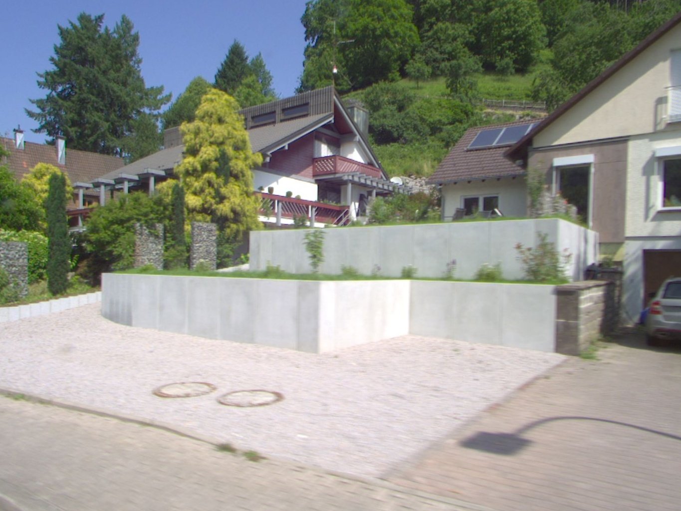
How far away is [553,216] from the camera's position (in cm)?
1131

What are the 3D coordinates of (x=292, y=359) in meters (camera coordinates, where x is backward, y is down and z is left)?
(-7.75, 1.59, 0.78)

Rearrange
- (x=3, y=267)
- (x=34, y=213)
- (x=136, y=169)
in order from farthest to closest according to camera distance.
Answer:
(x=136, y=169) > (x=34, y=213) > (x=3, y=267)

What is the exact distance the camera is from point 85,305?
1302cm

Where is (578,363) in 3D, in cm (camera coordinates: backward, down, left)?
(-859, 178, -406)

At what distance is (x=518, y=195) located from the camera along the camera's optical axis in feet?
69.1

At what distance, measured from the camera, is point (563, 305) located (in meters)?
9.24

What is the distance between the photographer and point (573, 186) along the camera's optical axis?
19889mm

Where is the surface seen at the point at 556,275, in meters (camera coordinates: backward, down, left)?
(-10.33, 0.39, -4.40)

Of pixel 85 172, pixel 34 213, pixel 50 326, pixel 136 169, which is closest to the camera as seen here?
pixel 50 326

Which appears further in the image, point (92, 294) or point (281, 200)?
point (281, 200)

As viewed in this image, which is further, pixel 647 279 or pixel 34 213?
pixel 34 213

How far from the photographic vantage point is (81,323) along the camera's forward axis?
442 inches

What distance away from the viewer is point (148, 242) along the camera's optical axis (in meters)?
15.5

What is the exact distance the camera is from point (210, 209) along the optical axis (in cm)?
1961

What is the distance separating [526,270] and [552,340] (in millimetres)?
1402

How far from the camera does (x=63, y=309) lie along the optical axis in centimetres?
1270

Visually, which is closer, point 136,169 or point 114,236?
point 114,236

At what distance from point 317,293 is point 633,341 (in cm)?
797

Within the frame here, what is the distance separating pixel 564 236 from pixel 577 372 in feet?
14.0

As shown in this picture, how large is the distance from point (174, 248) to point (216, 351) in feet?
28.5

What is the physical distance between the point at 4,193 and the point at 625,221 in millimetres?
22995

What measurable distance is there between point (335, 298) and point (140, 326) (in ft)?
17.1
